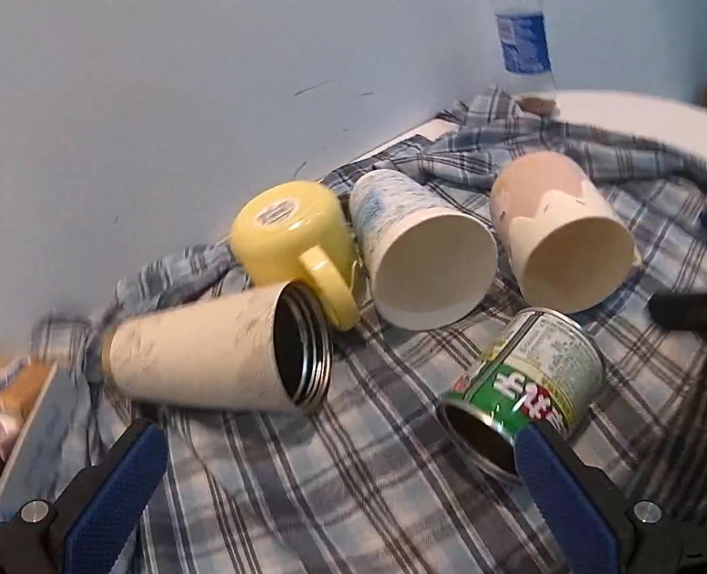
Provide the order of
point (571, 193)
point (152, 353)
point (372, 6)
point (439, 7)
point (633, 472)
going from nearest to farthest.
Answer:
point (633, 472) < point (571, 193) < point (152, 353) < point (372, 6) < point (439, 7)

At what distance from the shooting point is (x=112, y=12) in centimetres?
29.0

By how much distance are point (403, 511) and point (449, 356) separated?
0.358ft

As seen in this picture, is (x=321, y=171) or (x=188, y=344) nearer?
(x=188, y=344)

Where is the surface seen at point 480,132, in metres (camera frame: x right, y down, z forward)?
(0.141, -0.173, 0.430)

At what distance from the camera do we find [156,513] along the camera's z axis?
0.743 ft

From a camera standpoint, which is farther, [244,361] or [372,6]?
[372,6]

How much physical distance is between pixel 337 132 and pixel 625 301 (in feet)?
1.238

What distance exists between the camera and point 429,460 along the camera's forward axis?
0.224 meters

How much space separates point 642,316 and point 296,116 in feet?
1.331

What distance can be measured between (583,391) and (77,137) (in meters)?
0.460

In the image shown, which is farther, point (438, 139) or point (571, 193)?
point (438, 139)

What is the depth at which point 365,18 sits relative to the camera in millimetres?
433

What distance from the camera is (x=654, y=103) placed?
1.494 feet

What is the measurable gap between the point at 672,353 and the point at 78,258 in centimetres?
54.2

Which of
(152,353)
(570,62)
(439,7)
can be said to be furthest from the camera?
(570,62)

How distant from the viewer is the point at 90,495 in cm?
6.9

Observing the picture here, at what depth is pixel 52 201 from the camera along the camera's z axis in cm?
34.3

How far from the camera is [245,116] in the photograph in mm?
424

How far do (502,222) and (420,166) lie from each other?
142 mm

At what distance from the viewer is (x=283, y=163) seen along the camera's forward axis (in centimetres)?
47.5

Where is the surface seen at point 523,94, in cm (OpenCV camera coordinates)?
(21.8, -24.7, 46.5)

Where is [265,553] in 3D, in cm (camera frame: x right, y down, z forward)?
(-5.1, 15.5, 20.5)
